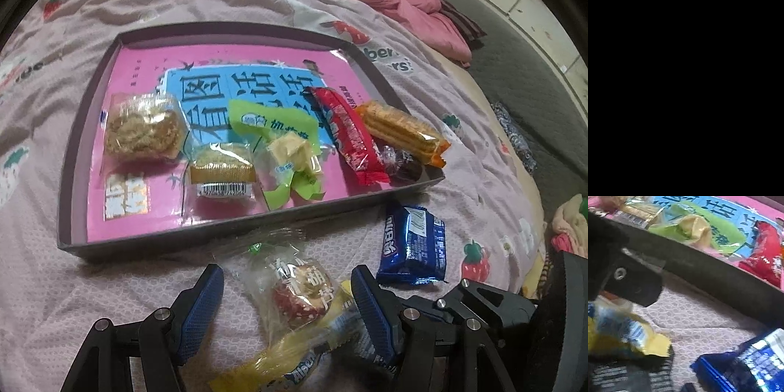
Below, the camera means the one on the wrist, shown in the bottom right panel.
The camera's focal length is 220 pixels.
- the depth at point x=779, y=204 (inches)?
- 11.4 inches
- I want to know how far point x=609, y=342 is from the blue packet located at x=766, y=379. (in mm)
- 84 millimeters
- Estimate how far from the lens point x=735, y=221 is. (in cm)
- 23.9 centimeters
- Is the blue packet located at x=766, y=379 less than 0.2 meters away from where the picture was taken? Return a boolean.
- true
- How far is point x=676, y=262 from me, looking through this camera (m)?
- 0.156 meters
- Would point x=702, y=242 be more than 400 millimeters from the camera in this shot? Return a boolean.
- false
